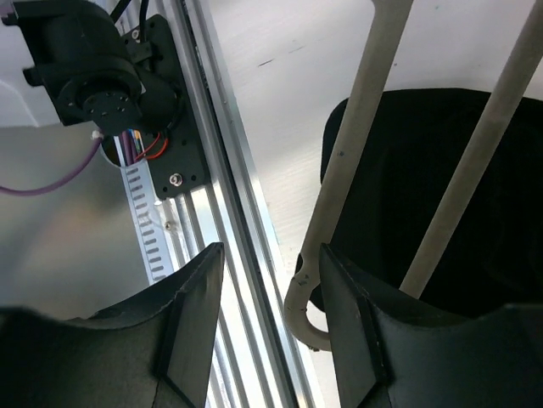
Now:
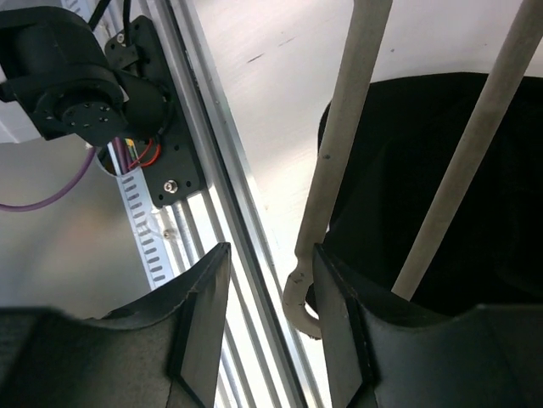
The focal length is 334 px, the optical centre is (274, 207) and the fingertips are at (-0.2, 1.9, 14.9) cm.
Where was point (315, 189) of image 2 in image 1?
[326, 187]
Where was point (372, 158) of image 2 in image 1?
[372, 162]
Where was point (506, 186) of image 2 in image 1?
[493, 193]
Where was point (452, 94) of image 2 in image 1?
[448, 108]
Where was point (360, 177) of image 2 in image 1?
[360, 179]
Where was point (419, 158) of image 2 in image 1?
[416, 165]
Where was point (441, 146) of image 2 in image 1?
[436, 155]
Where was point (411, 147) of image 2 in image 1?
[408, 154]
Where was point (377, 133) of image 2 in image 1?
[377, 140]
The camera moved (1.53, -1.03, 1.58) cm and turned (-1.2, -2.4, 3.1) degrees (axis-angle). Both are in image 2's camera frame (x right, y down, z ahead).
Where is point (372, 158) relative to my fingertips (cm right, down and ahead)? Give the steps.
Match in image 1: (372, 162)
Lens distortion: small
With the camera's turn undone = (372, 162) rotated by (1.2, 2.4, -3.1) degrees = (385, 149)
Shift in x = 385 - 372 = 13 px
Pixels from centre = 385 - 274 = 111 px
Depth = (focal length * move right - pixels from centre * move ahead) / shift = (334 * 1.53 - 111 * 1.58) / 13 = (511.02 - 175.38) / 13 = 335.64 / 13 = 25.8 cm
Right of the camera = (x - centre x) * depth / focal length = (372 - 274) * 25.8 / 334 = 7.6 cm
Down from the camera = (y - centre y) * depth / focal length = (158 - 207) * 25.8 / 334 = -3.8 cm
Offset = (right, down, depth) - fingertips = (7.6, -3.8, 25.8) - (-0.2, 1.9, 14.9) = (7.8, -5.7, 10.9) cm
Between the fingers? no
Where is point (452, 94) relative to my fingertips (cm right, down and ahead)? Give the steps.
Match in image 1: (448, 108)
Lens distortion: small
With the camera's turn undone = (448, 108) rotated by (1.2, 2.4, -3.1) degrees = (461, 88)
Shift in x = 461 - 452 = 9 px, too small to triangulate
Depth by eye ~ 23.1 cm
Right of the camera ~ 12.5 cm
Down from the camera ~ -7.9 cm
Offset = (right, down, depth) - fingertips = (12.5, -7.9, 23.1) - (-0.2, 1.9, 14.9) = (12.7, -9.8, 8.2) cm
Between the fingers? no
